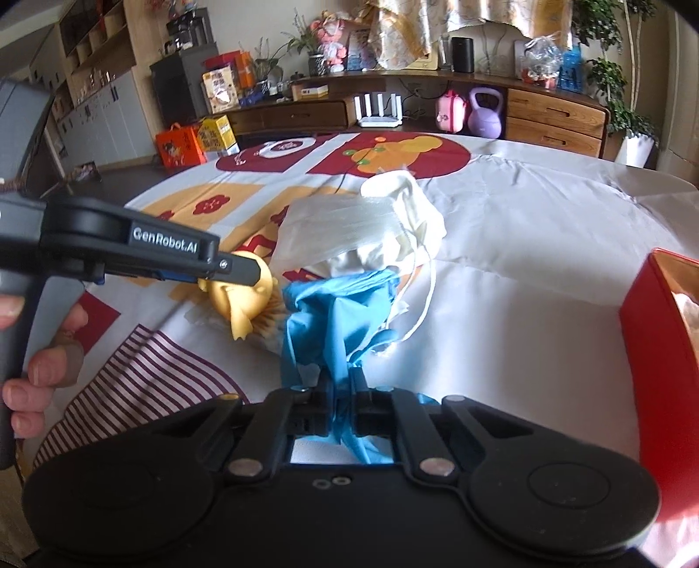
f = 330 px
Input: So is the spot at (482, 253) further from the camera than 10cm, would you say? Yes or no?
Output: yes
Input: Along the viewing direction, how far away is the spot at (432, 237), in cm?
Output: roughly 23.5cm
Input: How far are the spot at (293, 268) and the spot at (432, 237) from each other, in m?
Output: roughly 0.110m
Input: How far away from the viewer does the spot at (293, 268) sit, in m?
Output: roughly 0.253m
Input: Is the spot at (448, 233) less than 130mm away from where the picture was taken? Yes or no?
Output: no
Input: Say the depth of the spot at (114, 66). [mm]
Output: roughly 1845mm
